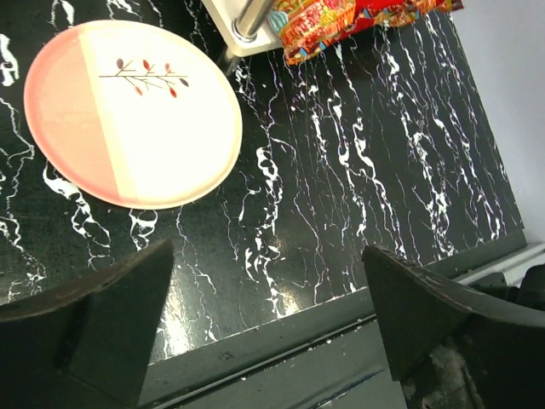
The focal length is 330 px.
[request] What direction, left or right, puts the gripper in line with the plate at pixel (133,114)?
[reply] left
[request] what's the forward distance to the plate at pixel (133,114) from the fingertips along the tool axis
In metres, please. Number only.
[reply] 0.209
